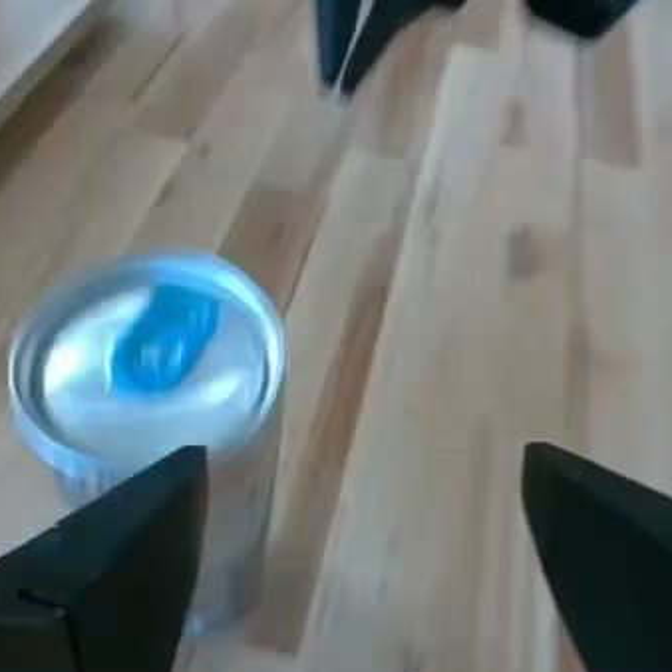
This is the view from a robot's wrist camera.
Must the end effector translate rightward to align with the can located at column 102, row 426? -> No
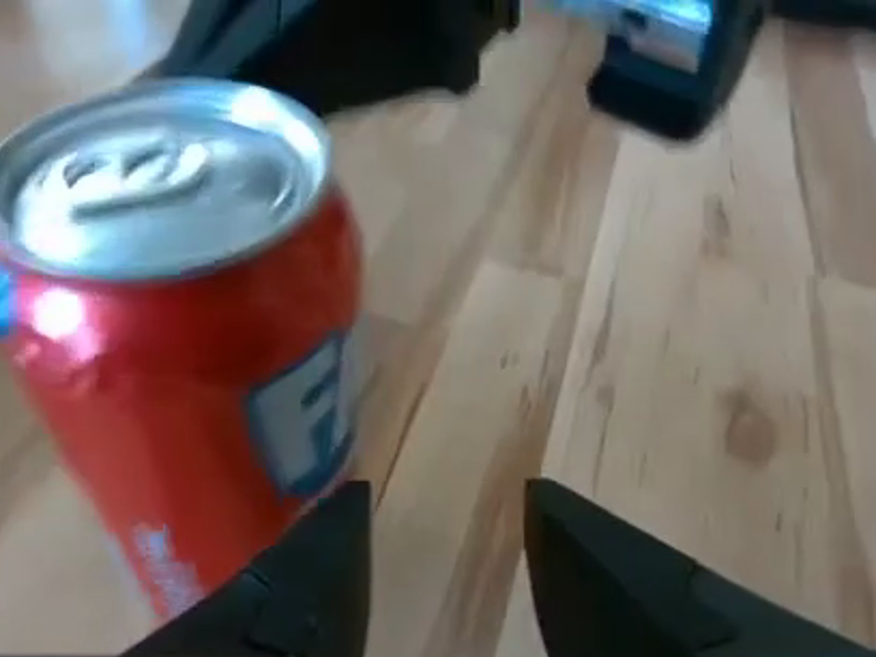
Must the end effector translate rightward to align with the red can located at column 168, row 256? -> No
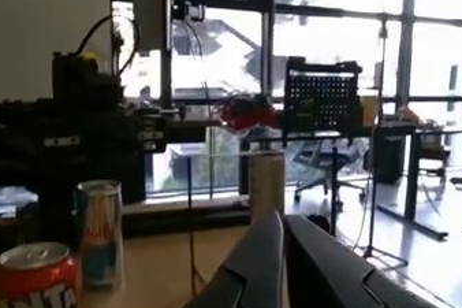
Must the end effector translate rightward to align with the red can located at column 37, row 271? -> No
